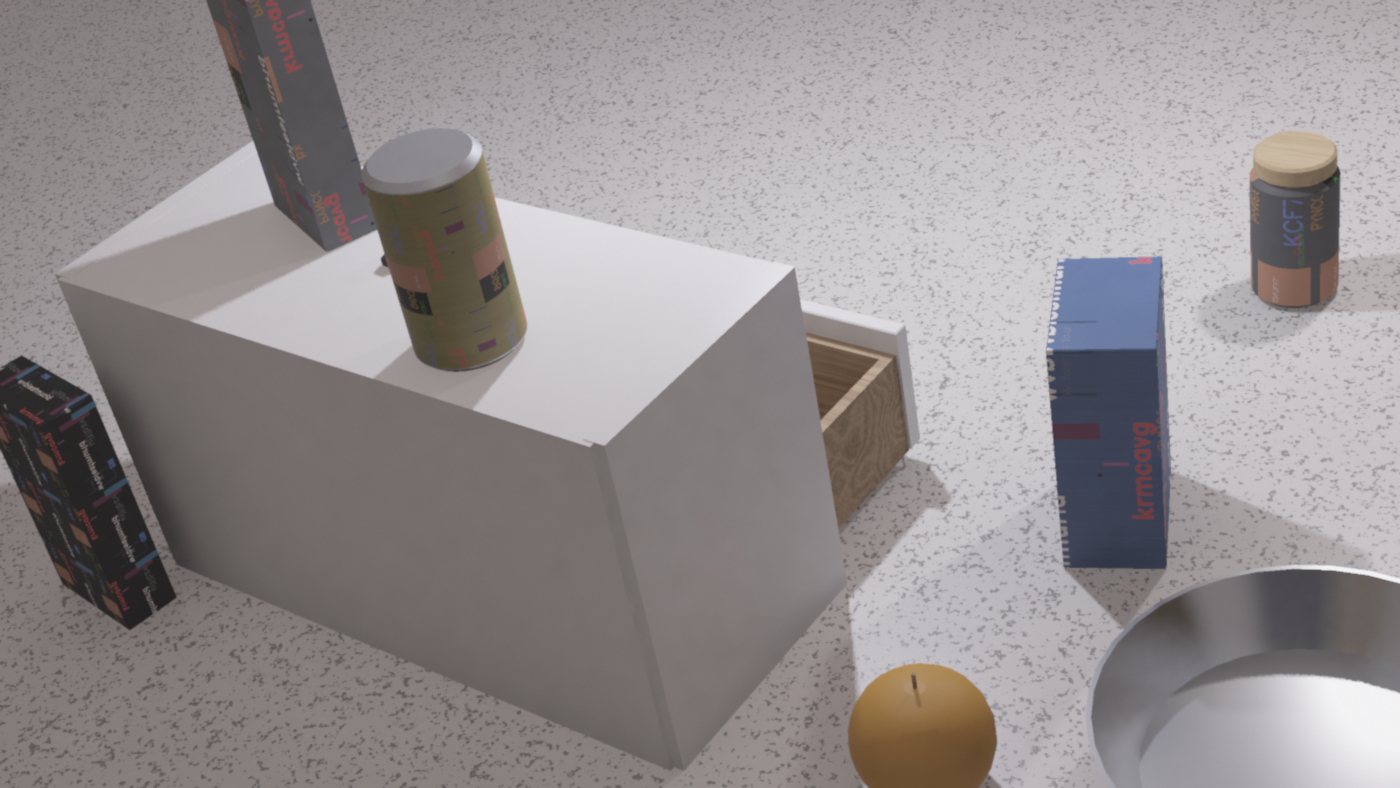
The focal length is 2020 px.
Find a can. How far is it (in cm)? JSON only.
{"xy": [445, 248], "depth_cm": 107.2}
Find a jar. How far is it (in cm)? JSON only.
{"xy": [1294, 219], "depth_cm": 140.2}
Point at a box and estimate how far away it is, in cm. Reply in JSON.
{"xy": [79, 494], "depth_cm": 131.1}
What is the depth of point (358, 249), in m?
1.254
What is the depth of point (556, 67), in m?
1.979
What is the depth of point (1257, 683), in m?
1.156
